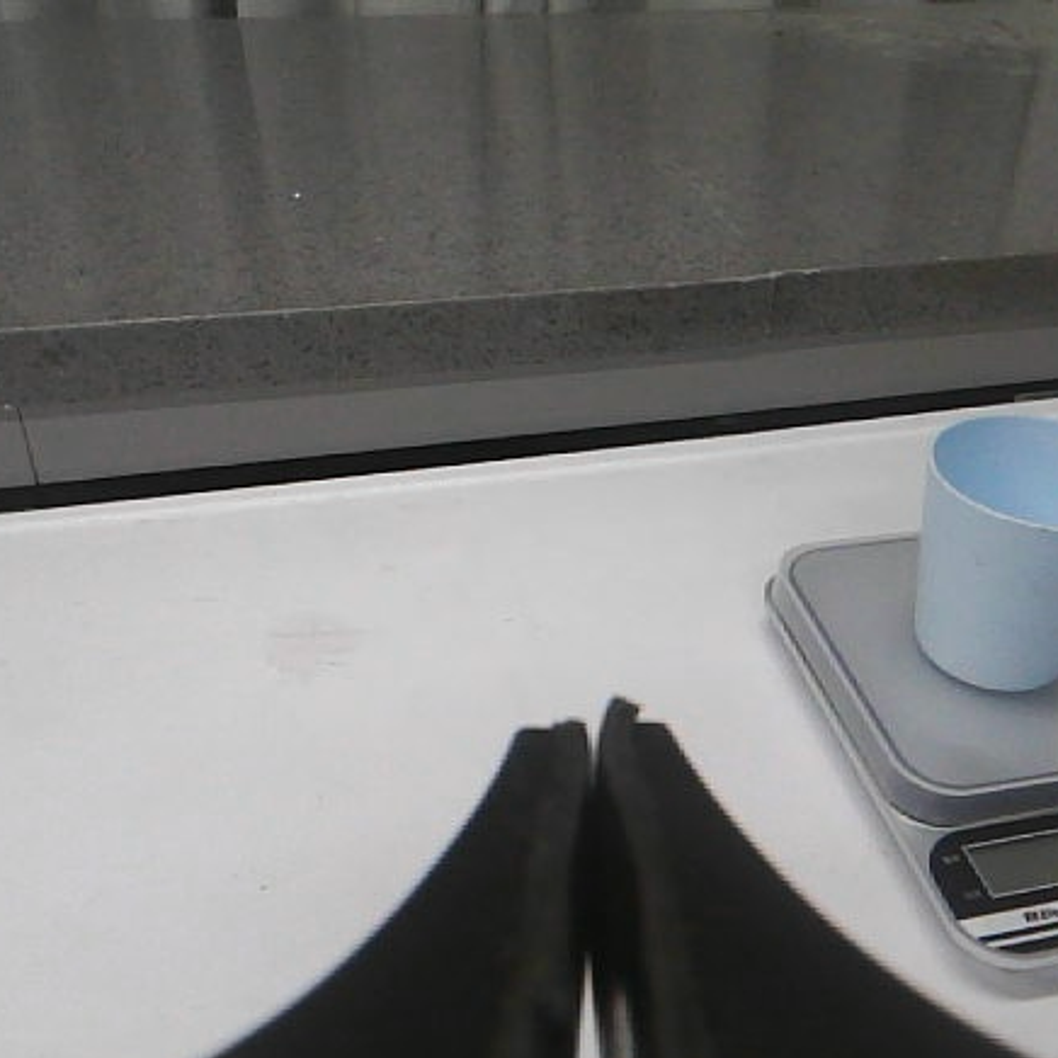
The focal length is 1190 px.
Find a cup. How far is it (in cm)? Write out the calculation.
Position in the image: (1037, 503)
Opposite edges: (989, 686), (1056, 420)
Apparent size = √((1056 − 989)² + (686 − 420)²) = 274 px
Physical size ≈ 10.1 cm
Distance = focal length × physical size ÷ apparent size = 1190 × 10.1 ÷ 274 = 43.9 cm
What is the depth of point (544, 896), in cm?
8.6
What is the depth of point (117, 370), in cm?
55.6
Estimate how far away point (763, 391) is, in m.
0.67
